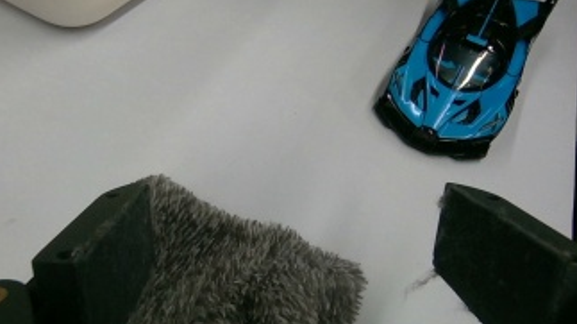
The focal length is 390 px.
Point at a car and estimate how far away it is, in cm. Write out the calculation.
Pixel: (443, 104)
Endpoints: (416, 34), (518, 85)
Apparent size = √((518 − 416)² + (85 − 34)²) = 114 px
Real size ≈ 6.6 cm
Depth = focal length × real size / apparent size = 390 × 6.6 / 114 = 22.6 cm
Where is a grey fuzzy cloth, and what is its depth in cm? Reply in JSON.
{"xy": [243, 317], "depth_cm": 13.9}
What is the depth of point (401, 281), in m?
0.181
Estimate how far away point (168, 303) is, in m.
0.162
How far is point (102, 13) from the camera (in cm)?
25.7
